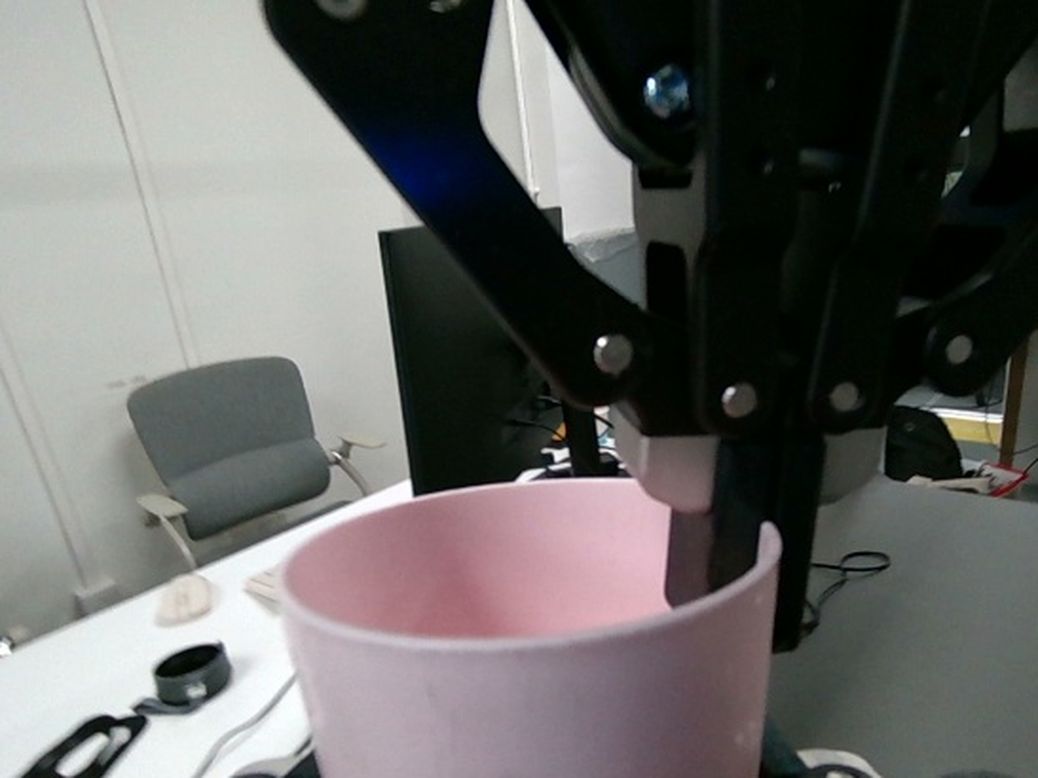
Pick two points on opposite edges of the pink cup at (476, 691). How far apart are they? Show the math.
Actual size ≈ 6.2 cm
Opposite edges: (304, 691), (765, 691)
Apparent size = 765 - 304 = 461 px
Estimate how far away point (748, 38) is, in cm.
8.7
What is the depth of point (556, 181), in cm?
212.7
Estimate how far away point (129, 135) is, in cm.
186.7
